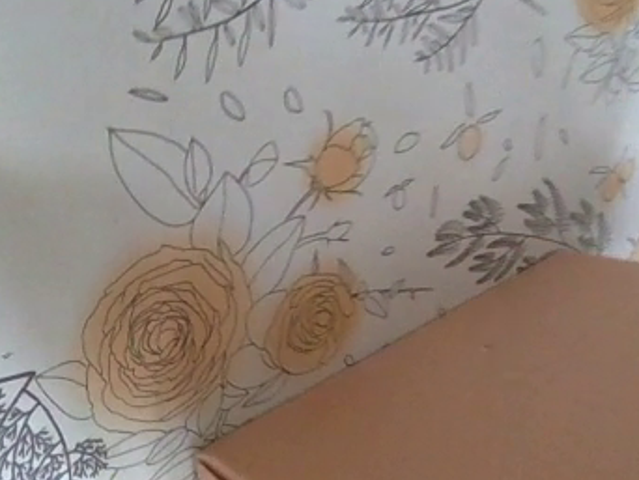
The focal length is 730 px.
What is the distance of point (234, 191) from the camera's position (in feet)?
0.484

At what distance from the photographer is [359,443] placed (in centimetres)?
14.6

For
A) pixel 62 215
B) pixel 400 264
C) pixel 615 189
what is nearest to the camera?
pixel 62 215

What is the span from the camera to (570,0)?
21.3cm

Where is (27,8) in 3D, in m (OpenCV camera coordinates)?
(-0.045, -0.036, 0.108)

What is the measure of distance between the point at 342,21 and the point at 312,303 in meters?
0.064

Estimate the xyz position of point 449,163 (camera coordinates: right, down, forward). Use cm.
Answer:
(3.3, -2.0, 19.5)

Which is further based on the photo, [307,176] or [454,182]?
[454,182]

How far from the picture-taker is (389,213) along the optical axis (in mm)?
184

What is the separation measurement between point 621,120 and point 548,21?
2.47 inches

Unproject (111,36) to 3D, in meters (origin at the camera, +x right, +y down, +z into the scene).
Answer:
(-0.035, -0.034, 0.119)

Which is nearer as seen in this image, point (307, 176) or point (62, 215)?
point (62, 215)

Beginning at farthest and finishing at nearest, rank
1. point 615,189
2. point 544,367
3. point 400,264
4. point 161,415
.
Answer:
1. point 615,189
2. point 400,264
3. point 544,367
4. point 161,415

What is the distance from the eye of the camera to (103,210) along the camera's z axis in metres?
0.127

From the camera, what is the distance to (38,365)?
0.414ft

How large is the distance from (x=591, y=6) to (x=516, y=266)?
0.078 m

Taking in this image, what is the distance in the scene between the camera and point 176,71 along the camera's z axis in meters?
0.130

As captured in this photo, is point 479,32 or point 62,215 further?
point 479,32

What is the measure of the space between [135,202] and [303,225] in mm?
44

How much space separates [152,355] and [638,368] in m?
0.103

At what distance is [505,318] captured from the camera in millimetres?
205

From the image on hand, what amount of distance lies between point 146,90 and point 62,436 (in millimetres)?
67

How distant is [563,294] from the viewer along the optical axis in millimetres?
215
